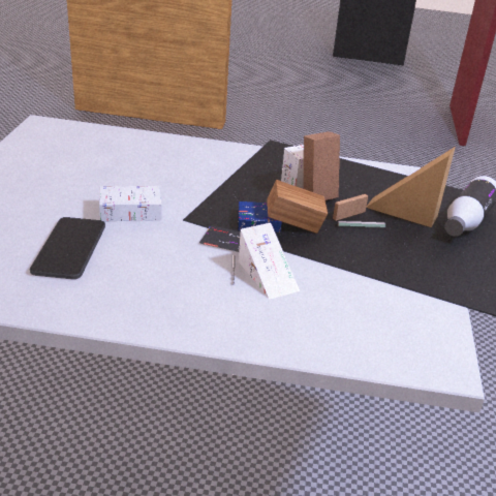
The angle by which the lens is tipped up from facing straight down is 56°.
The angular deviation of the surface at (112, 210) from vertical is 1°.
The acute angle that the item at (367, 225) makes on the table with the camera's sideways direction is 3°.
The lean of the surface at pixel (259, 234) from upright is 59°.
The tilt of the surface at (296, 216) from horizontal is 90°.
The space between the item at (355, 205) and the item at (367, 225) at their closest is 1.1 cm.
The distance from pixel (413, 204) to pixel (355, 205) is 9.6 cm.
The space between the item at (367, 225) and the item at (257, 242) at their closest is 14.7 cm.
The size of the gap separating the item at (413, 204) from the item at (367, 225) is 4.3 cm.
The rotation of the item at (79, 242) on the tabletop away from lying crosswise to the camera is 85°.
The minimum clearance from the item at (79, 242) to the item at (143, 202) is 0.6 cm.
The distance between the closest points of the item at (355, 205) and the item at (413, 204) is 1.3 cm.
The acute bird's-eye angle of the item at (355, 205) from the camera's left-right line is 33°.
